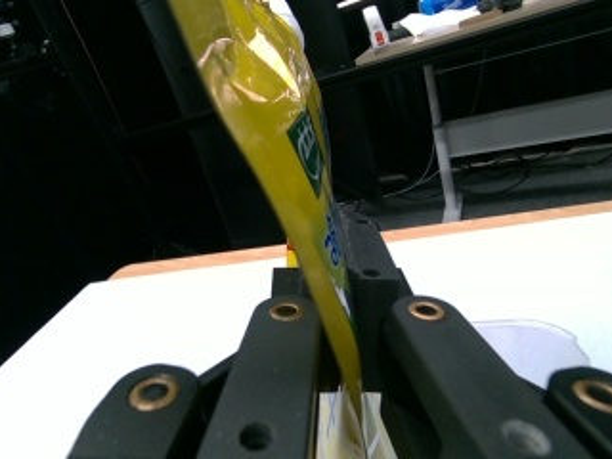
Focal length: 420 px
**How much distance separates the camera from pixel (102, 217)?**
55.5in.

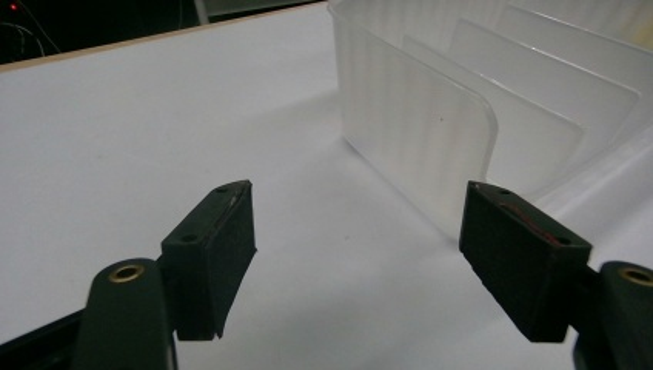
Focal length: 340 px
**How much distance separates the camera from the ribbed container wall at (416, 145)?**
6.8in.

